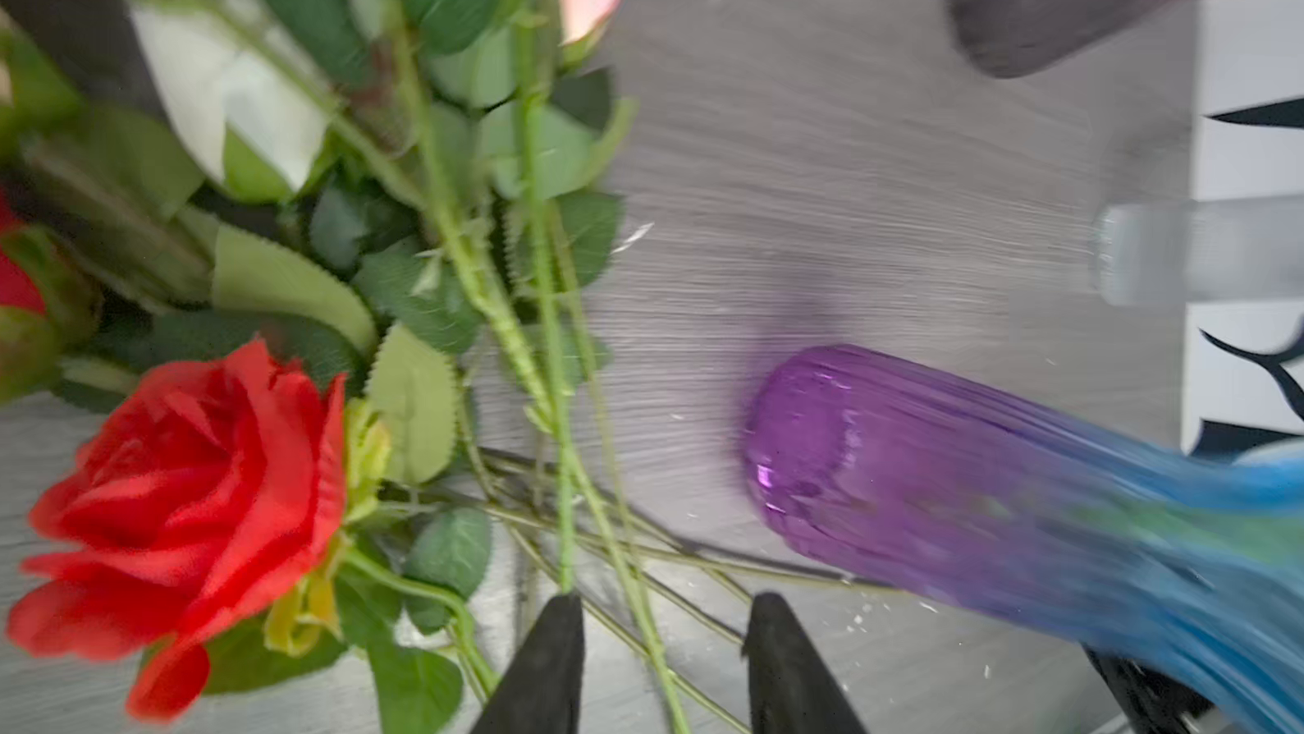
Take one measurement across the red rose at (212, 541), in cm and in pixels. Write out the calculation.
Physical span ≈ 5.5 cm
Edge pixels: (94, 439), (277, 598)
Span in the image = √((277 - 94)² + (598 - 439)²) = 242 px
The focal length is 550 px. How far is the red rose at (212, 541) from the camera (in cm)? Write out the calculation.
Distance from the camera = focal length · physical span / span in the image = 550 · 5.5 / 242 = 12.5 cm
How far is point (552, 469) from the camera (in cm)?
24.6
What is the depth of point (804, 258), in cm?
31.9
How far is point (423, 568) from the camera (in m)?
0.192
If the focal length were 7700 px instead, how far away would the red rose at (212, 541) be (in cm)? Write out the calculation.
Distance from the camera = focal length · physical span / span in the image = 7700 · 5.5 / 242 = 175.0 cm
